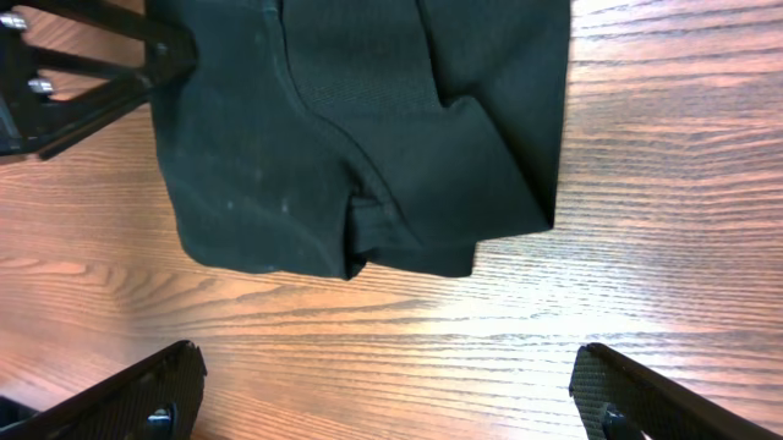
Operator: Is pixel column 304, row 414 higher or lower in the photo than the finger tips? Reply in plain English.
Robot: Pixel column 304, row 414 is lower in the photo.
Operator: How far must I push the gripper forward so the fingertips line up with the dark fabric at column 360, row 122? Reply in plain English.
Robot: Approx. 6 inches.
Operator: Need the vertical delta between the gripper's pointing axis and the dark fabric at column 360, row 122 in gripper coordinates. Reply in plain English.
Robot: 1 inch up in the tool frame.
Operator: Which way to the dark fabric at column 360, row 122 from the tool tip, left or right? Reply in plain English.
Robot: Going by the photo, left.
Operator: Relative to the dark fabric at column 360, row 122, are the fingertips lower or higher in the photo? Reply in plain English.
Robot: In the photo, the fingertips appear lower than the dark fabric at column 360, row 122.
